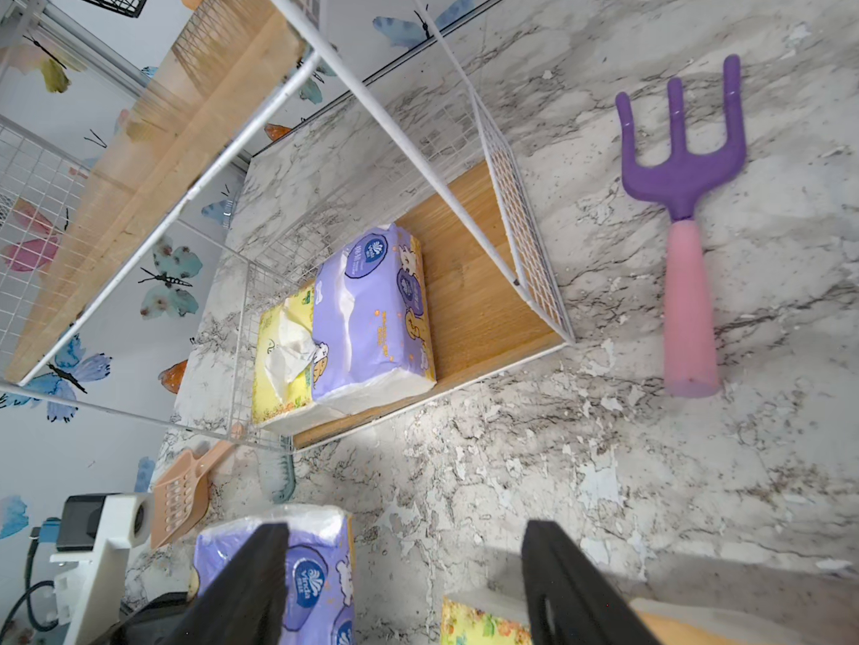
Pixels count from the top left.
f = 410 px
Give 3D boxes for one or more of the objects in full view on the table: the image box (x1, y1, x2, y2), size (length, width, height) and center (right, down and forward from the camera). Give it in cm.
- purple garden fork: [616, 54, 746, 398], [20.5, 6.8, 2.4], [16.4, -5.7, 28.0] cm

